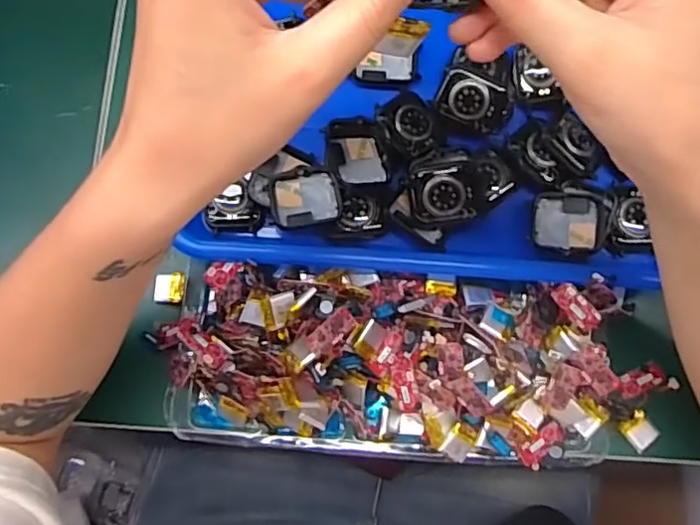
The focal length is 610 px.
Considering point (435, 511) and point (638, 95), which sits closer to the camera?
point (638, 95)

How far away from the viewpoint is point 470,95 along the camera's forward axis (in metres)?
0.371

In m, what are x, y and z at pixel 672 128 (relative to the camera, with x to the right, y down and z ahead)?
(0.105, -0.044, 0.196)

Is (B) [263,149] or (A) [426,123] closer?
(B) [263,149]

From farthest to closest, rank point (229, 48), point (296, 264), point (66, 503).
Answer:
1. point (66, 503)
2. point (296, 264)
3. point (229, 48)

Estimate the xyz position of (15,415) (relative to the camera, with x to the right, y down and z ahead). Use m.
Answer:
(-0.158, 0.072, 0.291)

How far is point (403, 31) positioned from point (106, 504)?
2.760 feet

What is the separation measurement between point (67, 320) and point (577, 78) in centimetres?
21.9

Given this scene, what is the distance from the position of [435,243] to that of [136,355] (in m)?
0.199

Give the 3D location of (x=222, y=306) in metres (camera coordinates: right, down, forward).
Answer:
(-0.078, 0.027, 0.374)

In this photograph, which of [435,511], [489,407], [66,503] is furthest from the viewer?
[66,503]

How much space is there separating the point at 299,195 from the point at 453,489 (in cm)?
34.3

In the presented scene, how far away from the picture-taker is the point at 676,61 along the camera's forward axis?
18.8cm

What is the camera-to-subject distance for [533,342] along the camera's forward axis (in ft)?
1.210

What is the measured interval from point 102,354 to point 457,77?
0.257 m

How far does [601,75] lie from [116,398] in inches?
12.72

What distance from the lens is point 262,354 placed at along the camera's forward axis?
349 mm

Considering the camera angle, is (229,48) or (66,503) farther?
(66,503)

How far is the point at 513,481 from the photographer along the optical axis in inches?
22.31

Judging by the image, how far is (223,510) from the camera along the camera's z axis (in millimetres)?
528

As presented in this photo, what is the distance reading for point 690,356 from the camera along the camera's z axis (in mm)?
303

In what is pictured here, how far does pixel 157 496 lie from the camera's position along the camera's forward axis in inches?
21.66

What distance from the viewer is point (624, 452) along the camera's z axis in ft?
1.203
